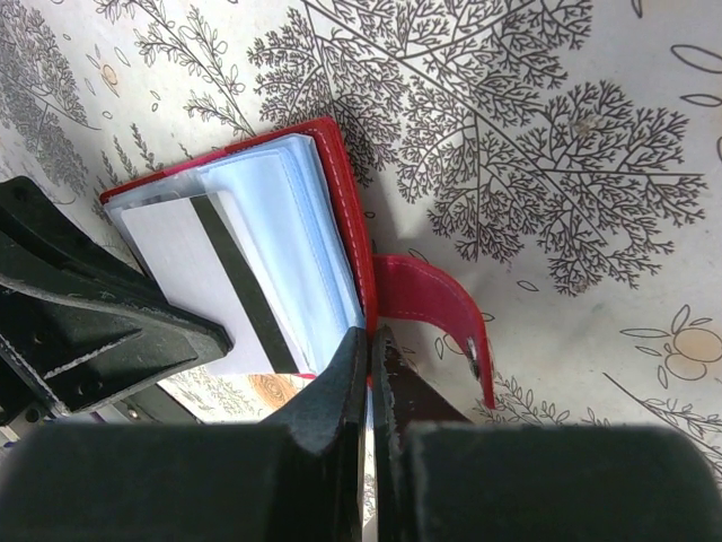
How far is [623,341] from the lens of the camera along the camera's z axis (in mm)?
121

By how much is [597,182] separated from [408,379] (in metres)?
0.059

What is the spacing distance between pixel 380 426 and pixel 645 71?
0.080 metres

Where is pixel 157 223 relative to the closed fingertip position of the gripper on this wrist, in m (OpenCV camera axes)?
(-0.081, -0.038, 0.040)

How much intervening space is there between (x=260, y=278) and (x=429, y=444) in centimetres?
15.0

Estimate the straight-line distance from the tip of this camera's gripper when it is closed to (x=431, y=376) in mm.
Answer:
36

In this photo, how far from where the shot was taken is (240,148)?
16.3 cm

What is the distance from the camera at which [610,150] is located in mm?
99

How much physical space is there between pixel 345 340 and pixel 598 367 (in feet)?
0.225

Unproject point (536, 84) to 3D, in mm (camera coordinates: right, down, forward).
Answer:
(37, -39, 101)

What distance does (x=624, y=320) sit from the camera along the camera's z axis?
118mm

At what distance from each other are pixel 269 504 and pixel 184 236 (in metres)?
0.168

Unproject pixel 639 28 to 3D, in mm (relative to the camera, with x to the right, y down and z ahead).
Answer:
(50, -43, 86)

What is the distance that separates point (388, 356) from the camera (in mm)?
114

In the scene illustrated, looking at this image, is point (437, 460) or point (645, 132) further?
point (645, 132)

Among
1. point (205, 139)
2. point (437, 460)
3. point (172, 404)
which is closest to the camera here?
point (437, 460)

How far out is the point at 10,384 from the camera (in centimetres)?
21.6

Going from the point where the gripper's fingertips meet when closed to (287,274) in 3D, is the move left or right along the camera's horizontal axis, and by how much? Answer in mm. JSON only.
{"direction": "left", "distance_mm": 28}

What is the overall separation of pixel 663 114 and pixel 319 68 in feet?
0.272

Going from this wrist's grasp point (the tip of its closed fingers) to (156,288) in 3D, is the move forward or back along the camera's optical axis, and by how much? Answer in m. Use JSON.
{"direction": "forward", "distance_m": 0.069}

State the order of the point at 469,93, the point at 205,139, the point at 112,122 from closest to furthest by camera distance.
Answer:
the point at 469,93 < the point at 205,139 < the point at 112,122

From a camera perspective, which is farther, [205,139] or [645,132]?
[205,139]

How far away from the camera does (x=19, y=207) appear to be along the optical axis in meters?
0.215

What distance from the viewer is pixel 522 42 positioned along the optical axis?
0.098m

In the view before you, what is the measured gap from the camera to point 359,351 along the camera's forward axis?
117mm

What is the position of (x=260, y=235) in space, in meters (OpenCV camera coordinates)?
(-0.033, -0.012, 0.162)
